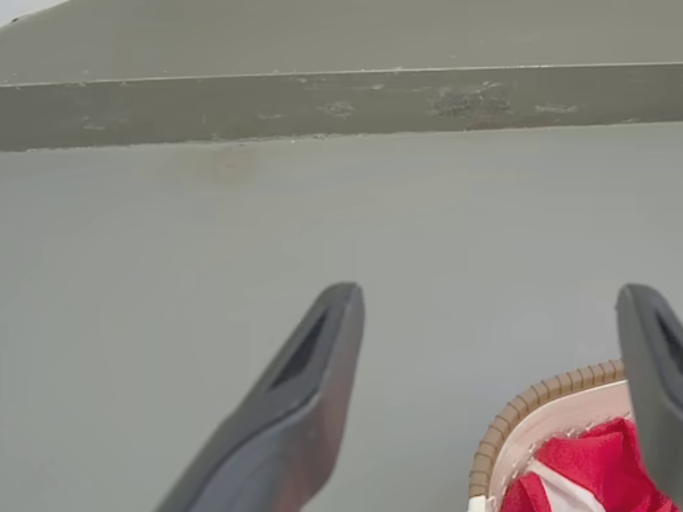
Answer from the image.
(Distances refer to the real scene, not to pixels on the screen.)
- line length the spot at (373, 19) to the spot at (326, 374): 66 cm
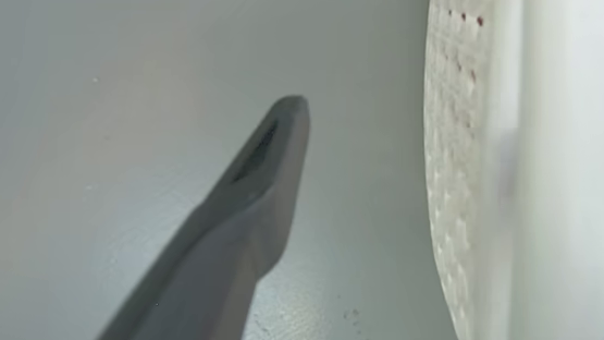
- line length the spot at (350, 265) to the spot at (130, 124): 11 cm
